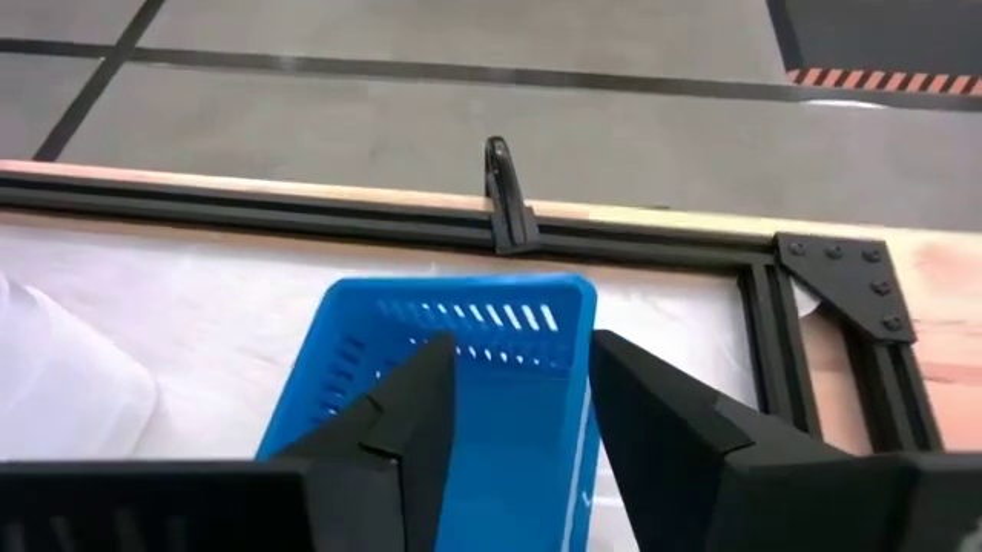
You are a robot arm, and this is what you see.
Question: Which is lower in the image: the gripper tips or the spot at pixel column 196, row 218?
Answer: the gripper tips

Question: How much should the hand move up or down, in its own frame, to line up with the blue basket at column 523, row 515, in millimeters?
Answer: down: 126mm

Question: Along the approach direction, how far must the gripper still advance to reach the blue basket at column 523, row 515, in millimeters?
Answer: approximately 78mm

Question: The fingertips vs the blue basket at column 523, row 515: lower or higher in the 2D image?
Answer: higher

